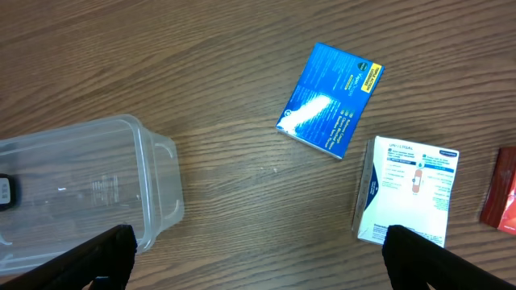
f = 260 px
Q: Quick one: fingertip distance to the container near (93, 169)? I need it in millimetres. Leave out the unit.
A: 349
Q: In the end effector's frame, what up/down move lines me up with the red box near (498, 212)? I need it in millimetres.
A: 99 down
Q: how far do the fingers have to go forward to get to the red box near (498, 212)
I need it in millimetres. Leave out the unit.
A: 138
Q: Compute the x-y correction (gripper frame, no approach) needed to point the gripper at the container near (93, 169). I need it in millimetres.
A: 227 left and 111 down
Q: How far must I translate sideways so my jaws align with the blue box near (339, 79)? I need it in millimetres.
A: 92 right
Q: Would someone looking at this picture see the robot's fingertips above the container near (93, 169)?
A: no
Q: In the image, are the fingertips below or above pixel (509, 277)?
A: above
